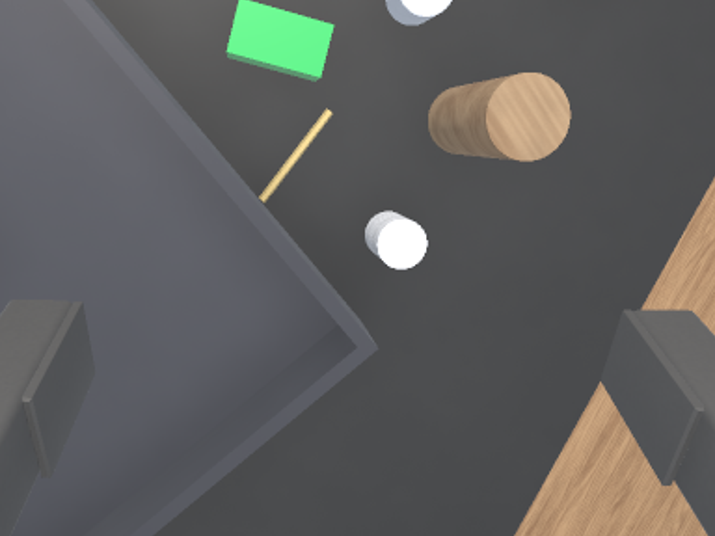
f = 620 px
<question>Work out how far the block at (280, 40) is from the camera's viewpoint. In centimetres, please.</question>
<answer>30.1 cm.</answer>
<question>Work out how far the point at (298, 201) is from the camera's viewpoint. In centimetres, please.</question>
<answer>34.6 cm.</answer>
<question>Work out how far the point at (686, 153) is from the camera's viewpoint. In centimetres, please.</question>
<answer>38.3 cm.</answer>
<question>Work out how far the point at (501, 198) is from the camera's viewpoint. In centimetres, please.</question>
<answer>36.8 cm.</answer>
<question>Work out how far the cylinder at (501, 118) is from the camera's viewpoint. In centimetres, please.</question>
<answer>27.0 cm.</answer>
<question>Work out how far the tray at (51, 198) is from the camera's viewpoint. In centimetres, please.</question>
<answer>31.7 cm.</answer>
<question>How far into the scene is the point at (671, 267), counting from the camera? In centimetres, please.</question>
<answer>119.9 cm.</answer>
